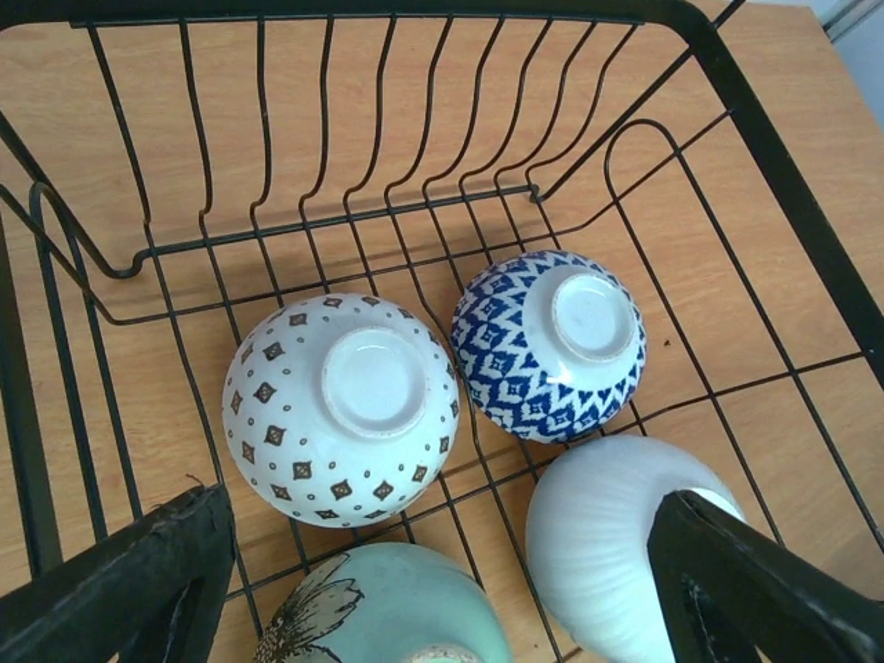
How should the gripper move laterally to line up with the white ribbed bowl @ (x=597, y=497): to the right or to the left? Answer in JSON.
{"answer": "right"}
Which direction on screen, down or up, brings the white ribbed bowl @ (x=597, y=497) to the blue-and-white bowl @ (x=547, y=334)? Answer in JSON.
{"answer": "up"}
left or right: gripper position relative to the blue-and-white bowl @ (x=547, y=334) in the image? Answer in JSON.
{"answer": "left"}
